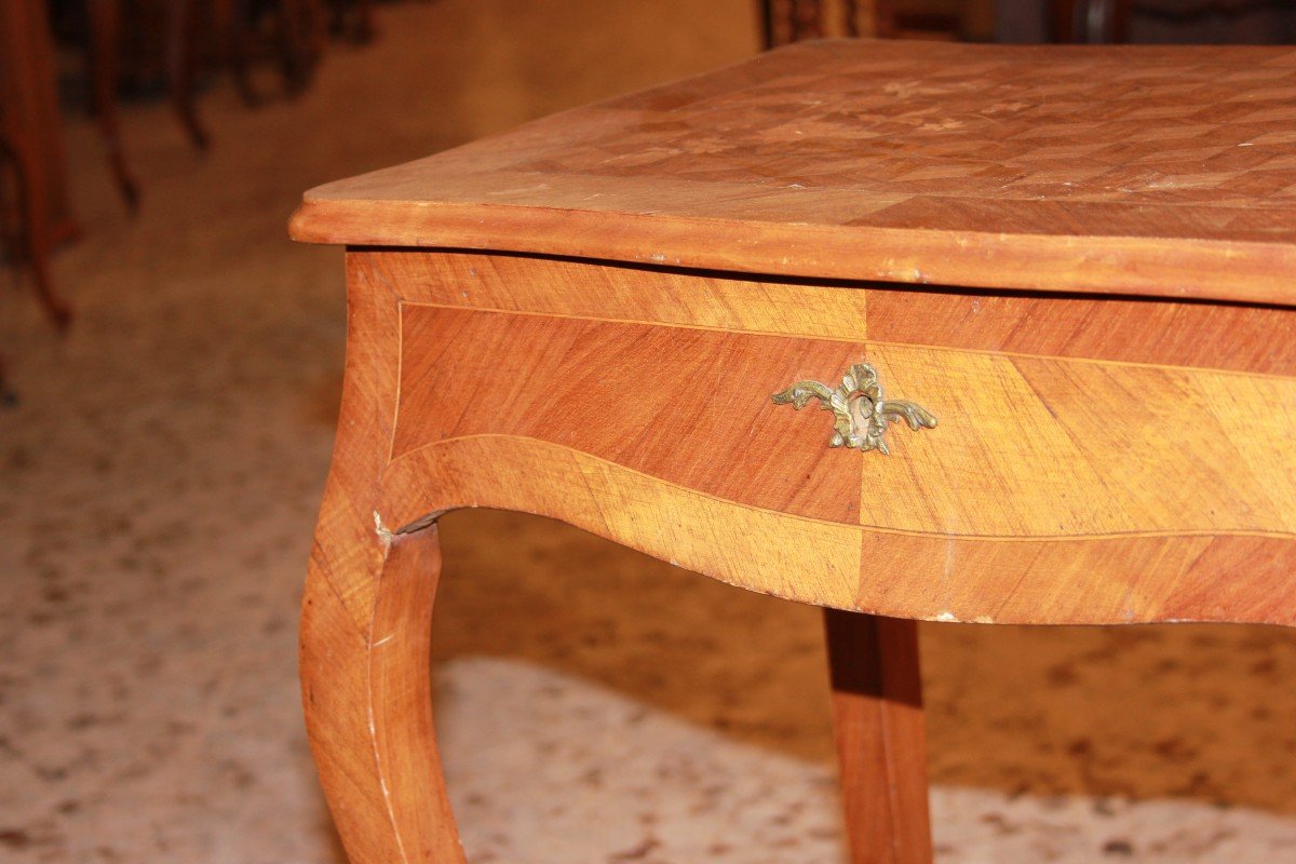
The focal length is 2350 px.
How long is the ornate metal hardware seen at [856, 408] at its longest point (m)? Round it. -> Approx. 0.08 meters.
